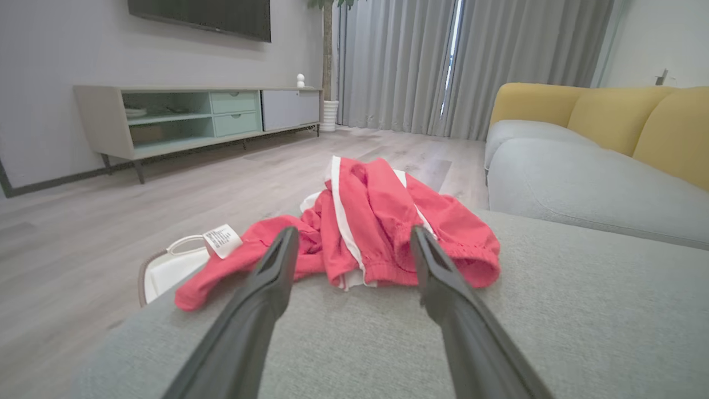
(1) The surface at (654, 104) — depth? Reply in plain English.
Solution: In this image, the depth of the surface at (654, 104) is roughly 1.26 metres.
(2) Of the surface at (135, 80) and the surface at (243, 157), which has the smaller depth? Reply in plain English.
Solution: Looking at the surface at (135, 80) and the surface at (243, 157), the camera sits closer to the surface at (135, 80).
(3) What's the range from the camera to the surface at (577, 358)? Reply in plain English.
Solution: The image puts the surface at (577, 358) at a depth of 0.20 metres.
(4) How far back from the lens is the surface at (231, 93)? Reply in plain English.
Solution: The camera is separated from the surface at (231, 93) by 1.92 metres.
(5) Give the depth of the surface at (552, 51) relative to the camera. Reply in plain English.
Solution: The image puts the surface at (552, 51) at a depth of 2.99 metres.
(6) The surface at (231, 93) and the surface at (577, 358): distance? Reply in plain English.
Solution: The vector from the surface at (231, 93) to the surface at (577, 358) has a length of 2.17 metres.
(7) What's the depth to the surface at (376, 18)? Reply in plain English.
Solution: The distance from the camera to the surface at (376, 18) is 3.55 metres.
